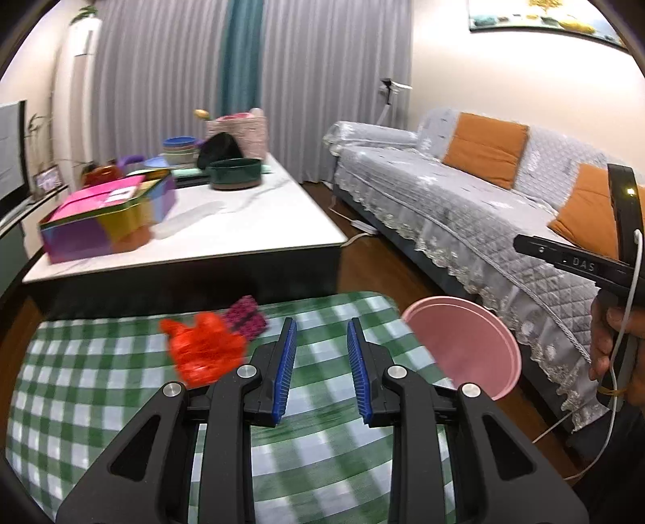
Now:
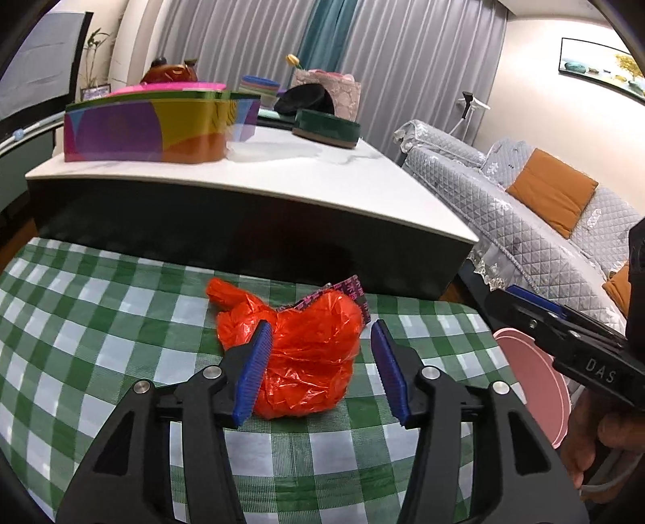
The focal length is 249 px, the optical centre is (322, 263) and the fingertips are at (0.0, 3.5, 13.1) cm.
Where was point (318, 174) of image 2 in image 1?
[221, 227]
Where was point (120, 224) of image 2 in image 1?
[100, 299]
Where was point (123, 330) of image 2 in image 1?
[120, 364]
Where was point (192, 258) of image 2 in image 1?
[151, 308]
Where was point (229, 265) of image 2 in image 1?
[175, 307]
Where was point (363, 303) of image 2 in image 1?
[259, 313]
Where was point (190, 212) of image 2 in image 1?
[140, 282]
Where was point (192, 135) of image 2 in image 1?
[126, 233]
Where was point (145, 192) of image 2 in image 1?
[109, 276]
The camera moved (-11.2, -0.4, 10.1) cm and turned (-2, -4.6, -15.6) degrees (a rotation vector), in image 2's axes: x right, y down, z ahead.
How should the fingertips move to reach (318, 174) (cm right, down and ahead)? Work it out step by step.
In image 1: (221, 227)
Lens distortion: too large to triangulate
Depth by eye ≈ 25.9 cm
Right of the camera ≈ -0.5 cm
Down from the camera ≈ -9.7 cm
From the fingertips = (right, down, depth) - fingertips = (-0.5, -9.7, 25.9) - (0.0, 3.5, 13.1) = (-0.5, -13.2, 12.8) cm
Between the fingers? no
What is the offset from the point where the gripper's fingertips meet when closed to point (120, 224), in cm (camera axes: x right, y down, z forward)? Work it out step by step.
In image 1: (100, 299)
Lens distortion: too large to triangulate
Depth by eye ≈ 18.9 cm
Right of the camera ≈ -20.7 cm
Down from the camera ≈ -4.0 cm
From the fingertips = (right, down, depth) - fingertips = (-20.7, -4.0, 18.9) - (0.0, 3.5, 13.1) = (-20.7, -7.5, 5.8) cm
Between the fingers? no
